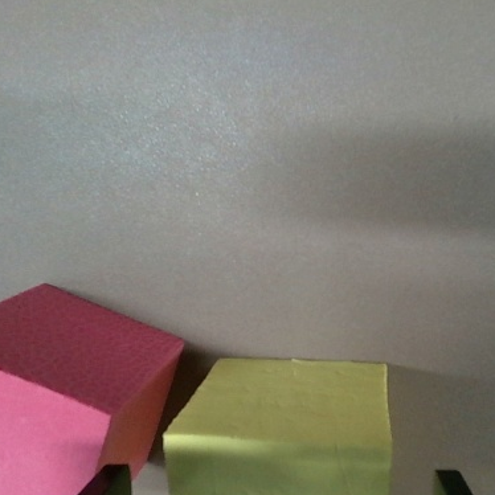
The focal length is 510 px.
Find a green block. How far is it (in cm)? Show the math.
Pixel: (277, 449)
Endpoints: (170, 483), (388, 489)
Size in the image = √((388 − 170)² + (489 − 483)²) = 218 px
Actual size ≈ 6.1 cm
Depth = focal length × actual size / size in the image = 510 × 6.1 / 218 = 14.3 cm
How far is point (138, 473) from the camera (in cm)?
20.8
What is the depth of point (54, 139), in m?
0.180
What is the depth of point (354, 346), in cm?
19.1
